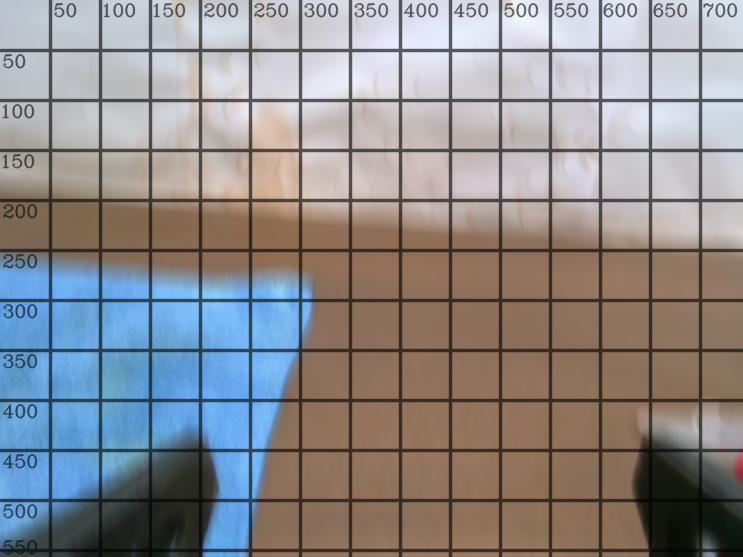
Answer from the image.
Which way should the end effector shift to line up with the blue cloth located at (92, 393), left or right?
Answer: left
